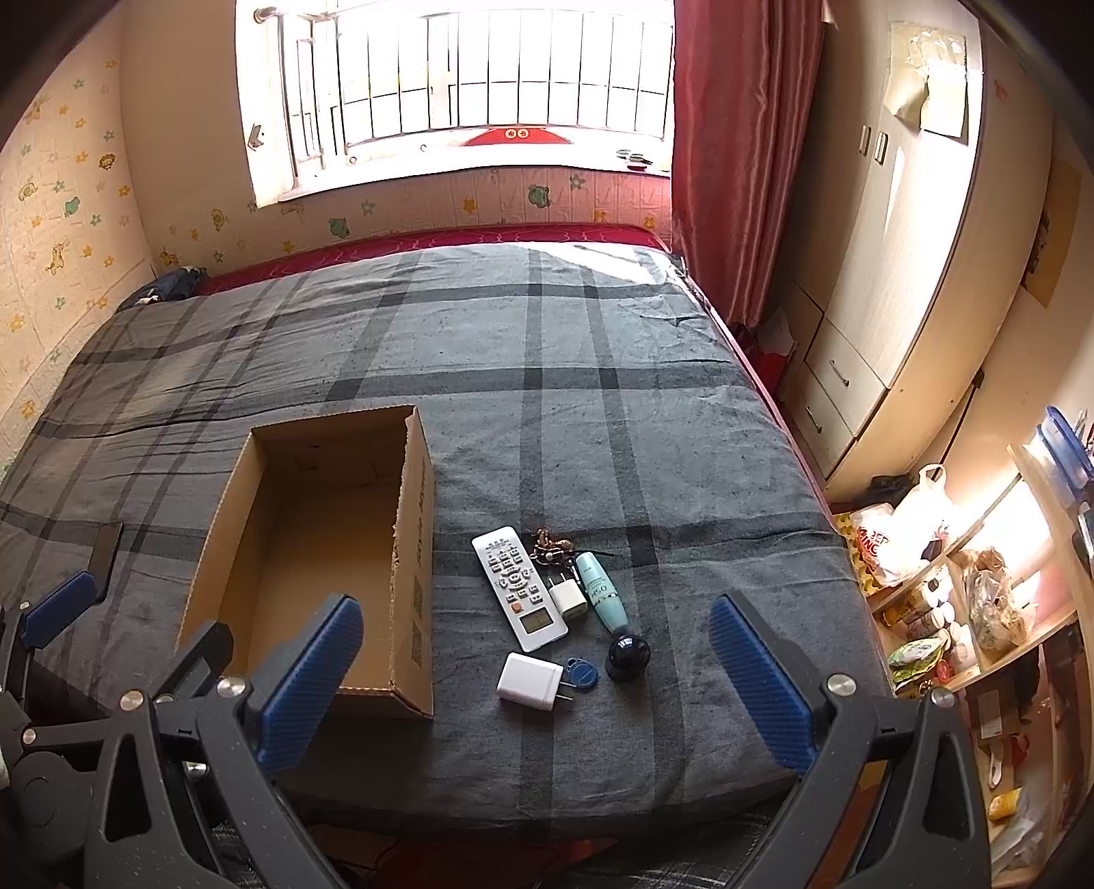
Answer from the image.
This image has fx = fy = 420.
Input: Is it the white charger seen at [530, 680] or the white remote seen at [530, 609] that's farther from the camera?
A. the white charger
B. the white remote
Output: B
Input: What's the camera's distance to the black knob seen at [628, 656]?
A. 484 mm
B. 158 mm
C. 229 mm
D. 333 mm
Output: D
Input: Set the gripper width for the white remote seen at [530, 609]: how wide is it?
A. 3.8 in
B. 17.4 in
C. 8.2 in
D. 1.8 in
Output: D
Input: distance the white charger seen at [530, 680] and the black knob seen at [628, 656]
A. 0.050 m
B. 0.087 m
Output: B
